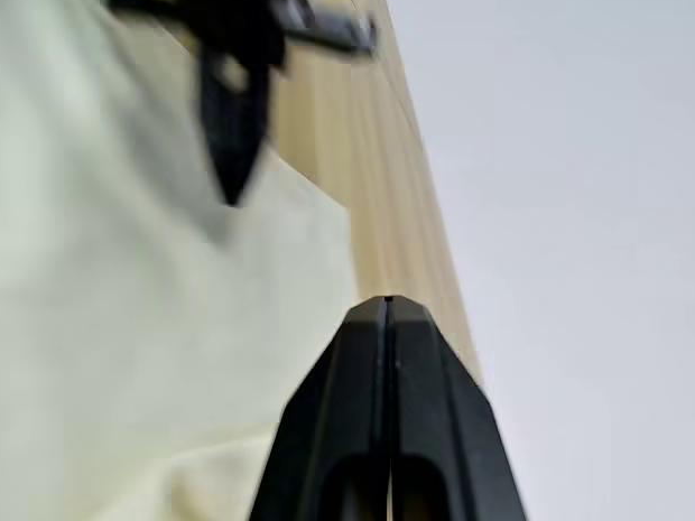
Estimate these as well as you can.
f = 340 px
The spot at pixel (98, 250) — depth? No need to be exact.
approx. 164 millimeters
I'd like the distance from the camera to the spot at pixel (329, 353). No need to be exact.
approx. 67 millimeters
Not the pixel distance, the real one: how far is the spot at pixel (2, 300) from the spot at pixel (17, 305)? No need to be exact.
approx. 5 millimeters
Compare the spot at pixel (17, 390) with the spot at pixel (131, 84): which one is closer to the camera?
the spot at pixel (17, 390)
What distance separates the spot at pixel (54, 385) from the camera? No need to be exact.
approx. 131 millimeters
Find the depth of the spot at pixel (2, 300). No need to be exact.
approx. 126 millimeters
